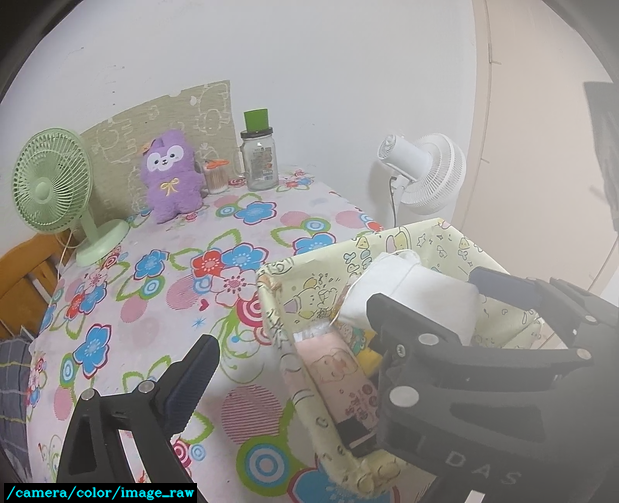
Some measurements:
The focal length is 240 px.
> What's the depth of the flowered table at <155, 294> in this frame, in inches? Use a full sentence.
The camera sees the flowered table at <155, 294> at a depth of 11.3 inches.
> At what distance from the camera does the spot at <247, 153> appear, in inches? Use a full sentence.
The distance from the camera to the spot at <247, 153> is 18.0 inches.
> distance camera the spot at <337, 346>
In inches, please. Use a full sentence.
From the look of it, the spot at <337, 346> is 7.2 inches from the camera.
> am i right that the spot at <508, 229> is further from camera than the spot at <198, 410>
Yes
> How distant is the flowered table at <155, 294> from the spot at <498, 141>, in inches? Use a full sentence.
The real-world distance between the spot at <498, 141> and the flowered table at <155, 294> is approximately 49.5 inches.
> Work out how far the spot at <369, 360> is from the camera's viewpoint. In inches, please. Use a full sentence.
The camera is separated from the spot at <369, 360> by 6.4 inches.
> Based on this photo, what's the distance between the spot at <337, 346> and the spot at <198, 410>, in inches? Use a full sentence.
The spot at <198, 410> lies at a distance from the spot at <337, 346> of about 5.7 inches.
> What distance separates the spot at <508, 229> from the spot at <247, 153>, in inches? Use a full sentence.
The actual distance between the spot at <508, 229> and the spot at <247, 153> is close to 42.8 inches.
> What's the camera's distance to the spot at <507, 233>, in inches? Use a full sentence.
The scene depth at the spot at <507, 233> is 32.0 inches.
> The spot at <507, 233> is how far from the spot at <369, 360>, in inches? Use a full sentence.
The estimated distance from the spot at <507, 233> to the spot at <369, 360> is 43.2 inches.
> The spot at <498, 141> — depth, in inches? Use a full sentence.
Along the camera's viewing axis, the spot at <498, 141> is 26.8 inches out.
